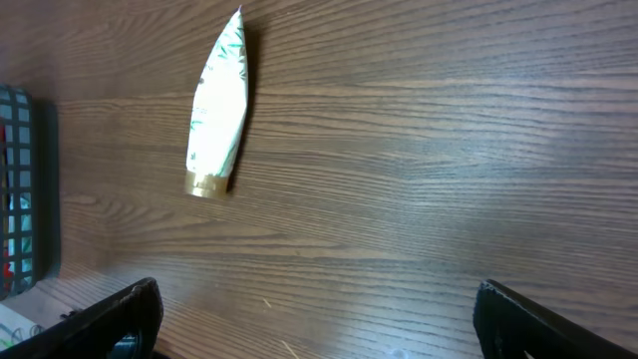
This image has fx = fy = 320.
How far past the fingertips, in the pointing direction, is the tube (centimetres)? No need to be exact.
approx. 29 cm
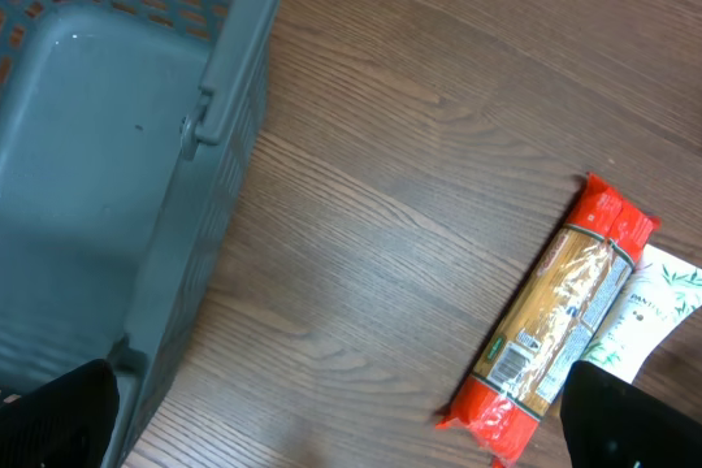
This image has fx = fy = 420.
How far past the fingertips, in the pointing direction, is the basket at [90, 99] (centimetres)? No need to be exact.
approx. 36 cm
